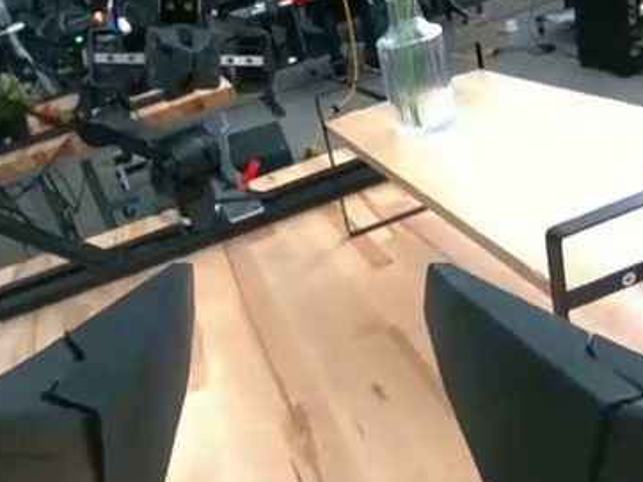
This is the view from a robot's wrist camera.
Input: Side of the vase near (416, 66) with respect to the end effector: left or right? Reply in plain English.
Output: The vase near (416, 66) lies to the gripper's right.
Input: depth from camera for the vase near (416, 66)
Reply in plain English.
Output: The vase near (416, 66) sits 0.514m from the camera.
